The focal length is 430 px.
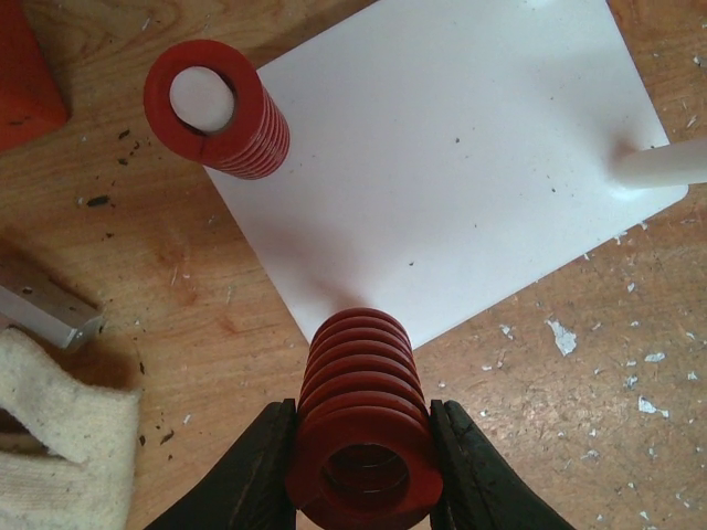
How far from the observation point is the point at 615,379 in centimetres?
19.0

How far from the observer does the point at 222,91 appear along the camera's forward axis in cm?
10.2

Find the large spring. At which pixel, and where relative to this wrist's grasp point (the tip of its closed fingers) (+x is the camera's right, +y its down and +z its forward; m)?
(358, 431), offset (-0.001, -0.004, -0.016)

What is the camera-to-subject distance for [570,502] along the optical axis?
19.6 centimetres

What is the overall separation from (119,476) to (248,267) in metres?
0.097

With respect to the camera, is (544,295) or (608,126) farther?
(544,295)

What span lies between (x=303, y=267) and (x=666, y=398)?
172 mm

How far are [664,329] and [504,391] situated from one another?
0.250 ft

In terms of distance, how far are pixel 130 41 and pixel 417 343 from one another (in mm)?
163

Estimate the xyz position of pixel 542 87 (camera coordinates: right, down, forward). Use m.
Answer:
(0.068, -0.068, 0.160)

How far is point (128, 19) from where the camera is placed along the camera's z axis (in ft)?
0.541

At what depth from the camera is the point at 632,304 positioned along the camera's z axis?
0.186 metres

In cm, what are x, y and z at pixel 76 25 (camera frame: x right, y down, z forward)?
(-11.0, -9.4, 16.4)

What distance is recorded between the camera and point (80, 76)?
166mm

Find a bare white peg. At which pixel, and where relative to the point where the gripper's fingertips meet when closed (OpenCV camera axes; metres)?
(663, 166), offset (0.102, -0.069, 0.049)

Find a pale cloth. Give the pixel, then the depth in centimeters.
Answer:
(50, 431), 15.4 centimeters

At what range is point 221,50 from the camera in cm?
10.4

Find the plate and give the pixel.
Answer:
(463, 166)

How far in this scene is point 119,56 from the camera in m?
0.166

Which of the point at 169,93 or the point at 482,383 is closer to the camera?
the point at 169,93

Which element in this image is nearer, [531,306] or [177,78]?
[177,78]
